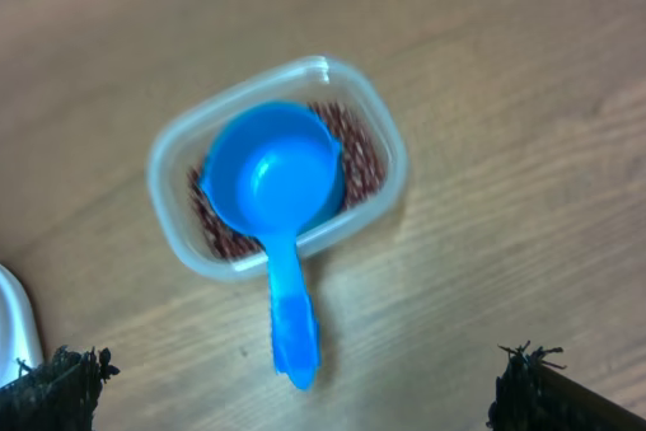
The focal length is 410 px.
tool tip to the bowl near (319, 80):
23.2 cm.
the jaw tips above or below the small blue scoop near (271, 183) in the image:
Below.
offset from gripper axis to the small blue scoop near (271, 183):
Left 2.5 cm and down 2.6 cm.
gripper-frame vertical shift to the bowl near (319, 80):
Up 4.5 cm.
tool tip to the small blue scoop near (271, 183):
22.0 cm.
